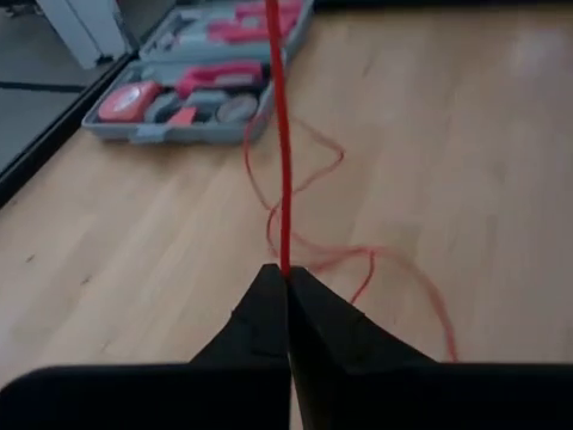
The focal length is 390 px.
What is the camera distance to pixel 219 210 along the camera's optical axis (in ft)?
1.02

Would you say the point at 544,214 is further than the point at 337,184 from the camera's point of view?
No

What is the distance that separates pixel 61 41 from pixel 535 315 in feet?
11.11

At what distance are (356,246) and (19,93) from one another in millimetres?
2826

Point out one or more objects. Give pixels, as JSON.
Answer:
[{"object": "cords", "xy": [284, 145]}]

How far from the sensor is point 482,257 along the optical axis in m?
0.24

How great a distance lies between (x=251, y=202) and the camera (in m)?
0.31

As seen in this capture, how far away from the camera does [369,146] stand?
324 mm

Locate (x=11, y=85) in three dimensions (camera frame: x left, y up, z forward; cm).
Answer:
(185.0, 87.4, 243.6)

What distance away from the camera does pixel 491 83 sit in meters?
0.34

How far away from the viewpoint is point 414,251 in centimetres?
25.6

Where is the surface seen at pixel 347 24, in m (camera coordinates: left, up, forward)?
(-0.071, 0.222, 0.457)

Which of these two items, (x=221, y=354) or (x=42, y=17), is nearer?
(x=221, y=354)

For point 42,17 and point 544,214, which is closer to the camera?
point 544,214

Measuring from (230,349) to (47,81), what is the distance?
2.89 m

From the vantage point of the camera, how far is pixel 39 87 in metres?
2.32

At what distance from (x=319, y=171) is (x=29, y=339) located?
0.25 metres

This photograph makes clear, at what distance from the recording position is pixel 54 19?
2.12m
